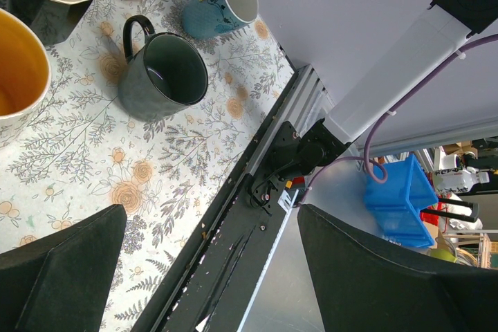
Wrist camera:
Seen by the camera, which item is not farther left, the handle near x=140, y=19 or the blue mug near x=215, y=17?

The blue mug.

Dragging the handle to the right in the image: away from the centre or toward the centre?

Toward the centre.

